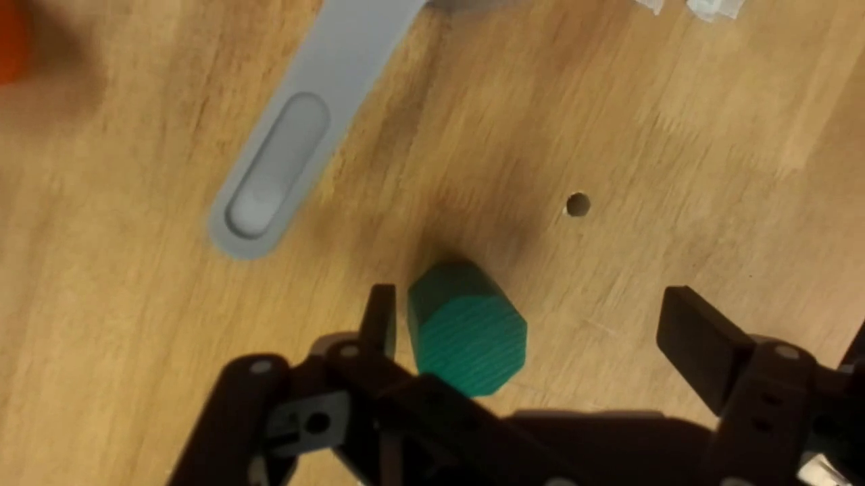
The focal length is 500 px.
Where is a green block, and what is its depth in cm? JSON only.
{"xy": [474, 341], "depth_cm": 16.3}
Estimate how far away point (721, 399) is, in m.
0.130
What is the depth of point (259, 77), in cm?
17.0
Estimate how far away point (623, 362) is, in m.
0.217
